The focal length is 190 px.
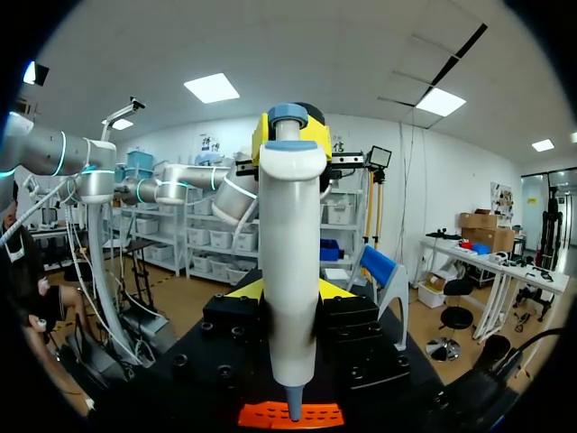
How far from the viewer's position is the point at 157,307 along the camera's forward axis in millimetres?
1484

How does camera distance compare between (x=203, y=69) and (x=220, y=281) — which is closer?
(x=203, y=69)

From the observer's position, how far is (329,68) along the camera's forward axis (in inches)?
62.61

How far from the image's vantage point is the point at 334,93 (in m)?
2.101

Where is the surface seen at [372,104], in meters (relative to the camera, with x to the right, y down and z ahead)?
(1.131, -1.504, 2.204)

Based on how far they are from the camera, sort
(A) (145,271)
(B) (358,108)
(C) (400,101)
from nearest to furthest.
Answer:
(A) (145,271), (C) (400,101), (B) (358,108)

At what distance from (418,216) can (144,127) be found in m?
5.387

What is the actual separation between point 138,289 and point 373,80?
134.45 inches

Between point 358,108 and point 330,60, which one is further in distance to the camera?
point 358,108

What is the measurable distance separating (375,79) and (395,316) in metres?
2.265

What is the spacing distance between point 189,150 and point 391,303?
12.981ft

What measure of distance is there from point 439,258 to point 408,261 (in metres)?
0.646

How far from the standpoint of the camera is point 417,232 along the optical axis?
2.558 m

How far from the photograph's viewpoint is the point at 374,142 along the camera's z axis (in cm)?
262.1

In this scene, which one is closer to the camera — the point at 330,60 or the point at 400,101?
the point at 330,60

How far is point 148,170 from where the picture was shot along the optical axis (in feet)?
9.379

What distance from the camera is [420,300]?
1887mm

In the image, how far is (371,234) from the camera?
2535 millimetres

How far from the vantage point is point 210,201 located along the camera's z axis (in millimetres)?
2422

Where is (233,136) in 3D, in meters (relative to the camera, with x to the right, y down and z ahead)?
(-0.976, -1.222, 2.857)

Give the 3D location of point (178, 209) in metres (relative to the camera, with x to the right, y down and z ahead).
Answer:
(-1.767, -0.021, 2.592)

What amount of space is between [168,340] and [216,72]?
8.590 feet

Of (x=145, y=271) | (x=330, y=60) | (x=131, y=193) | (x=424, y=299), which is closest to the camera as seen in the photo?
(x=131, y=193)
